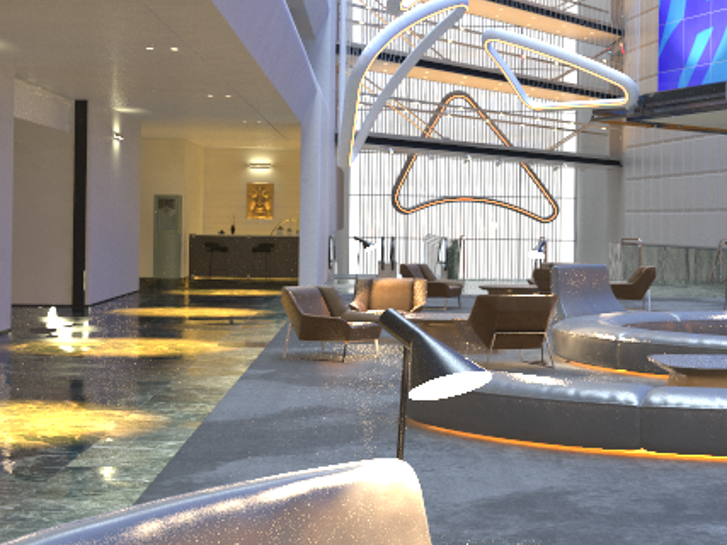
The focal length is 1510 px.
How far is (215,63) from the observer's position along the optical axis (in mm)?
19163

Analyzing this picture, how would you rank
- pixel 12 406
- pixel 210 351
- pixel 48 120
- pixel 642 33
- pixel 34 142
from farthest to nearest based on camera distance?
pixel 642 33 > pixel 34 142 > pixel 48 120 > pixel 210 351 > pixel 12 406

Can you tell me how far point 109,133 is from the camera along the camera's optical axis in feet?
88.4

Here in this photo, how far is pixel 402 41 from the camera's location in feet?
150

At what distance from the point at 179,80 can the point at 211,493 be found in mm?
19262

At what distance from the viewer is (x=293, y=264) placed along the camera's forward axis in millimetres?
37710

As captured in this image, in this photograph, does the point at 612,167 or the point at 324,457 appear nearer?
the point at 324,457

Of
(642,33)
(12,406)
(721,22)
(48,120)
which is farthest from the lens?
(642,33)

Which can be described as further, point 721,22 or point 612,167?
point 612,167

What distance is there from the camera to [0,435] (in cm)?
1040

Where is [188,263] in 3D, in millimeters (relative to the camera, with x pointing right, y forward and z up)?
(-4482, 38772, 251)

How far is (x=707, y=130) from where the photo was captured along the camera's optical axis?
44367mm

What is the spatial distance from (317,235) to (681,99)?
1045 centimetres

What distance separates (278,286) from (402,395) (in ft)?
98.8

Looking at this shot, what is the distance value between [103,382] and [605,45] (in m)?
50.7

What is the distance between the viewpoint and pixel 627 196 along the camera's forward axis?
5801 cm

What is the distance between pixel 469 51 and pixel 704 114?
1295 centimetres

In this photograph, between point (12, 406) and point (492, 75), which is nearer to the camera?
point (12, 406)

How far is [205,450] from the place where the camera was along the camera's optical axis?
9.73 metres

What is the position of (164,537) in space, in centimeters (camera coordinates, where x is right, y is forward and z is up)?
(-34, 260, -45)

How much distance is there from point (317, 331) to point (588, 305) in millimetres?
3718

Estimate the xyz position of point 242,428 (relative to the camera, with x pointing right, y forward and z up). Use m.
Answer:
(-0.85, 10.77, -1.10)

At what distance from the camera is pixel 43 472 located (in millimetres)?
8905
